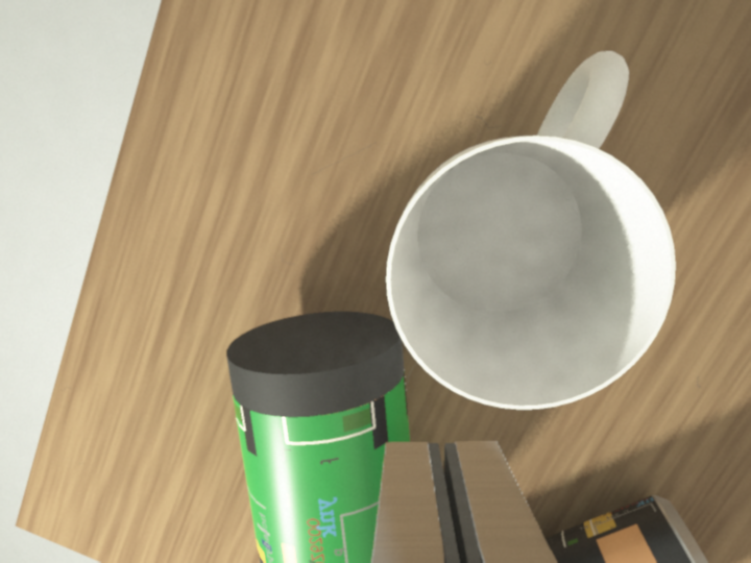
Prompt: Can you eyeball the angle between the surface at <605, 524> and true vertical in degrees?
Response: 14

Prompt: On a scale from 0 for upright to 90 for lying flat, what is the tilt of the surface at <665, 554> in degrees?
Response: 26

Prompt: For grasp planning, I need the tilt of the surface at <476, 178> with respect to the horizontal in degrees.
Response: 0

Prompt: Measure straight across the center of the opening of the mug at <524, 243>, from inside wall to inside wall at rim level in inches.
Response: 3

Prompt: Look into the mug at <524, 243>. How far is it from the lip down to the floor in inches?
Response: 3

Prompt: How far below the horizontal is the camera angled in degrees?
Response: 74

